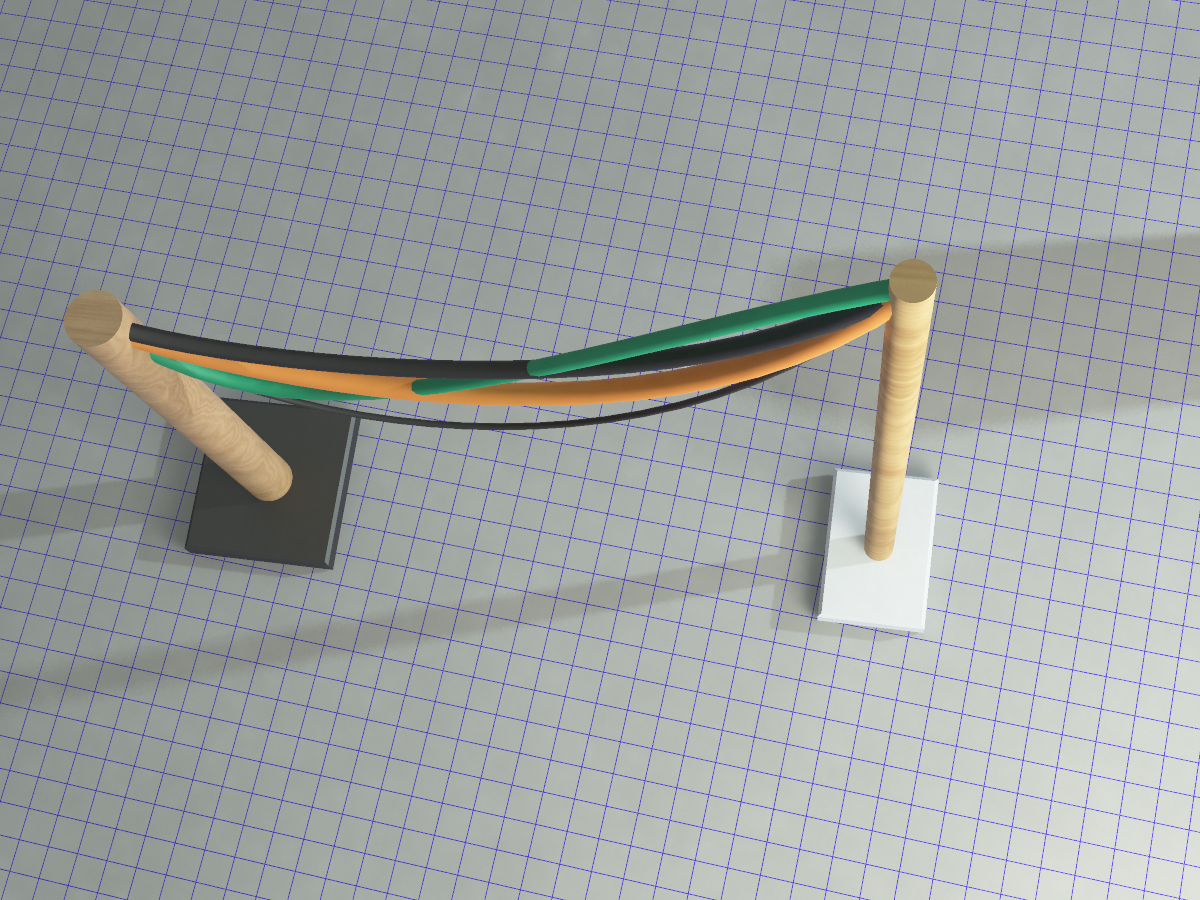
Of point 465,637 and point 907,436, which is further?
point 465,637

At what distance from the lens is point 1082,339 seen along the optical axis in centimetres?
106.3

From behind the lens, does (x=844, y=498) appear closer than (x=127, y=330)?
No

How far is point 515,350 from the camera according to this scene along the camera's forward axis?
110.3 cm

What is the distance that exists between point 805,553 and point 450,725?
0.227 meters

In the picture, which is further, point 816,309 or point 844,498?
point 844,498

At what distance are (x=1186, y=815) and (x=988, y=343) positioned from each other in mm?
288

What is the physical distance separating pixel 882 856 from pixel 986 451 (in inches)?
9.41

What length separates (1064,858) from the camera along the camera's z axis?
3.226ft

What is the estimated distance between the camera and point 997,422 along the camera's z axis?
105.5cm

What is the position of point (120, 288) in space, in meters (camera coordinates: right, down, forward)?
(-0.303, -0.102, 1.146)

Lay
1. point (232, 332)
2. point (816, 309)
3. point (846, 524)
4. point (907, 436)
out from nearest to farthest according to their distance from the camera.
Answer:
1. point (816, 309)
2. point (907, 436)
3. point (846, 524)
4. point (232, 332)

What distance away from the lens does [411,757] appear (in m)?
1.040

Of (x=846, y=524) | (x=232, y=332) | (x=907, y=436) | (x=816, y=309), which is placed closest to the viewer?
(x=816, y=309)

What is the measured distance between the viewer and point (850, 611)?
1019 millimetres

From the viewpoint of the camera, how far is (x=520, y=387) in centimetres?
83.4

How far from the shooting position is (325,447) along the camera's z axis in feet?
3.555

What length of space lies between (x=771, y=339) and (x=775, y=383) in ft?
1.210

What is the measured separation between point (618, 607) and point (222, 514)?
0.243 m

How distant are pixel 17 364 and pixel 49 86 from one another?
193 mm

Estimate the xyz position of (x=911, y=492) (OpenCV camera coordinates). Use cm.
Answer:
(17.7, 2.4, 103.4)

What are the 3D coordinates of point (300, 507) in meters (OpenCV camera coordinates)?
(-0.177, 0.034, 1.075)

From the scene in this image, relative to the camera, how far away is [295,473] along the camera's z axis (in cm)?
108.1
